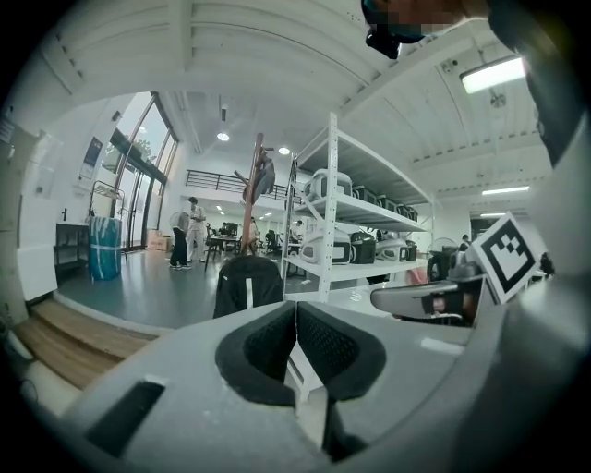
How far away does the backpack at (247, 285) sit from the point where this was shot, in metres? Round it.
0.57
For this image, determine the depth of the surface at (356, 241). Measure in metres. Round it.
1.01
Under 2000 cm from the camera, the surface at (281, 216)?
yes
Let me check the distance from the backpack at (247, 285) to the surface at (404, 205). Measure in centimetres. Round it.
166
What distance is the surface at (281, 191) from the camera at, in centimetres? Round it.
682
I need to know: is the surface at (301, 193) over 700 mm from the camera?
yes
